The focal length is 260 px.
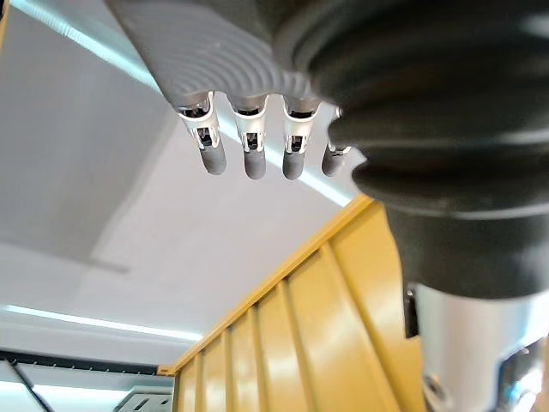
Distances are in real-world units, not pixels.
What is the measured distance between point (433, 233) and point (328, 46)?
0.050 metres

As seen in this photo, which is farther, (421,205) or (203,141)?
(203,141)

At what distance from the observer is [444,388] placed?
0.214ft

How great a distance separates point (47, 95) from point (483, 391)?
900 millimetres

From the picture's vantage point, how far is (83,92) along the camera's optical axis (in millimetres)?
633

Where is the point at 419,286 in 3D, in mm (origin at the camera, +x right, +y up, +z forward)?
(35, -18, 66)

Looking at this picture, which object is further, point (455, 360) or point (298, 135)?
point (298, 135)

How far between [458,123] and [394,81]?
0.58 inches

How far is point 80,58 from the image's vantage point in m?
0.590

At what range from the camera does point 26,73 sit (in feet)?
1.916

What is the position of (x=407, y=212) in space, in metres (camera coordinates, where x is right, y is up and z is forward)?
(0.029, 0.001, 0.060)

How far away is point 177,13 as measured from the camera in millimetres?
63

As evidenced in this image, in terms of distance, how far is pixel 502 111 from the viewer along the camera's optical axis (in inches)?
1.70

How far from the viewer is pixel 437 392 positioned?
0.225 ft

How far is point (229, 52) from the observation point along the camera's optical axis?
7.7cm

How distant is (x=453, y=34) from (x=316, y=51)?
0.100 ft

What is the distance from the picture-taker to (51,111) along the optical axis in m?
0.645

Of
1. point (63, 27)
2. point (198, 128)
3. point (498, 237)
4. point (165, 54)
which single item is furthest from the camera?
point (63, 27)

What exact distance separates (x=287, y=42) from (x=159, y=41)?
37 millimetres

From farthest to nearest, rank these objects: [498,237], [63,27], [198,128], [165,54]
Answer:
1. [63,27]
2. [198,128]
3. [165,54]
4. [498,237]

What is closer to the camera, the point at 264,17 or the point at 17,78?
the point at 264,17

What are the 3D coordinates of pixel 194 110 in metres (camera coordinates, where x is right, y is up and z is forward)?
(-0.040, 0.048, 0.118)
